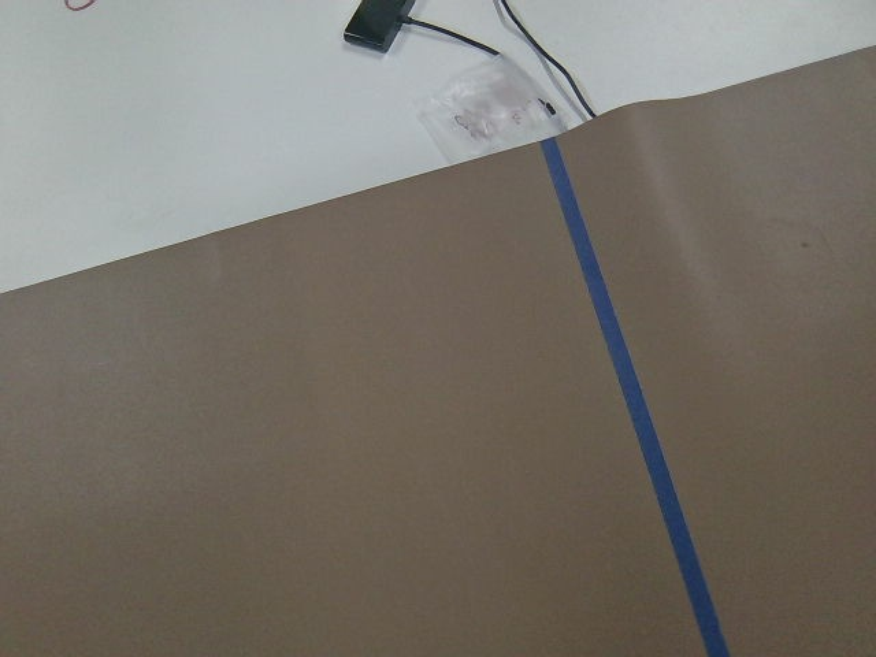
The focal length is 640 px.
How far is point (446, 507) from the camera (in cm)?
35.8
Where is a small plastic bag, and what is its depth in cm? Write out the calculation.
Location: (490, 110)
Endpoints: (441, 148), (537, 86)
Size in pixels = √((537 - 441)² + (148 - 86)²) = 114 px
Actual size ≈ 10.0 cm
Distance = focal length · actual size / size in pixels = 640 · 10.0 / 114 = 56.1 cm
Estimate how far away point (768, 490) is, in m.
0.333
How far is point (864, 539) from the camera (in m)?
0.318
